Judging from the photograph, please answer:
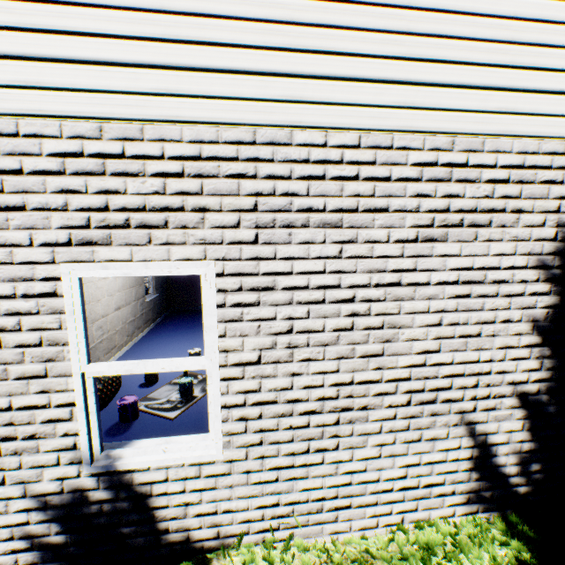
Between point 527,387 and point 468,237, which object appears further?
point 527,387

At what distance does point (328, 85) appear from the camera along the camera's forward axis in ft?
6.65

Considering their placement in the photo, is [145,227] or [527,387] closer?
[145,227]

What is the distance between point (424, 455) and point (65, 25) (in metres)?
4.19

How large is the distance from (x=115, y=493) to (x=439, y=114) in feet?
12.7

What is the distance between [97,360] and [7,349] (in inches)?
180

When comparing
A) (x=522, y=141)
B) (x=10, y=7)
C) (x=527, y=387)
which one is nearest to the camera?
(x=10, y=7)

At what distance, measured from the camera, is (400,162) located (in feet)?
7.11

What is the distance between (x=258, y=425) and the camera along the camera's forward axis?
2.29m

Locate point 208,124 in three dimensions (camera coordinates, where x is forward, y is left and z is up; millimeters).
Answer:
(1959, 511, 1099)

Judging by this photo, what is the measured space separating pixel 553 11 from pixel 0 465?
5.39 m

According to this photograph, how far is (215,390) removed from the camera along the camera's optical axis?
2197 mm

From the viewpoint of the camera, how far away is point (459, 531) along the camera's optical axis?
2.51 meters

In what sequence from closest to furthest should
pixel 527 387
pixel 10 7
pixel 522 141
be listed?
pixel 10 7
pixel 522 141
pixel 527 387

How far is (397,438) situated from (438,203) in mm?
2023

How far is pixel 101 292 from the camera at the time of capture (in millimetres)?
6152

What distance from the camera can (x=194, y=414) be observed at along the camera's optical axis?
4.52 m

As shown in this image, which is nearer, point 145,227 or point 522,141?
point 145,227

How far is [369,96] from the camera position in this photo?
2.07 m

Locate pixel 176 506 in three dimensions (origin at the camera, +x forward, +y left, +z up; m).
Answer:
(2.29, 0.86, -1.82)

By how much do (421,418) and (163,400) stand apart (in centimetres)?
420

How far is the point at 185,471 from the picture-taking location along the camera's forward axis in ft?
7.43

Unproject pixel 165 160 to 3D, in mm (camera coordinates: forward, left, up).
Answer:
(1953, 809, 845)
